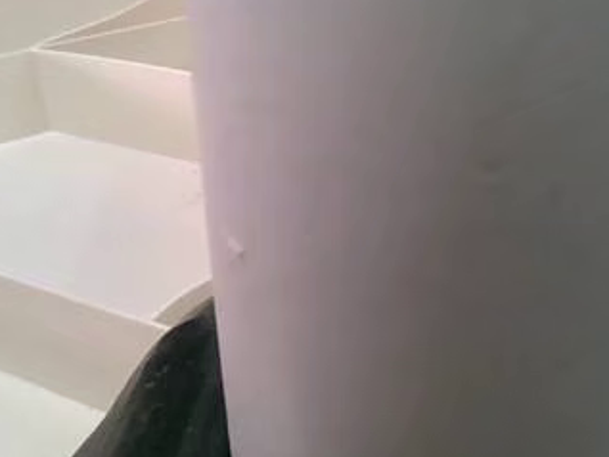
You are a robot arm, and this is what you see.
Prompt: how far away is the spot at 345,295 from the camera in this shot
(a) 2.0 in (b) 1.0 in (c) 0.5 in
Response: a

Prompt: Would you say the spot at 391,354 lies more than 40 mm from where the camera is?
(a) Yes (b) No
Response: a

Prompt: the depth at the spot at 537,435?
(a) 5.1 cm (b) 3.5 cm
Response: a

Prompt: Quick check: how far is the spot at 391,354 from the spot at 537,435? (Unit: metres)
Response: 0.011 m

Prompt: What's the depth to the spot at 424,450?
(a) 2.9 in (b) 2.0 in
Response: b

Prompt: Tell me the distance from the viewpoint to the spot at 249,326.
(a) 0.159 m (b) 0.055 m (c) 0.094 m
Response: b

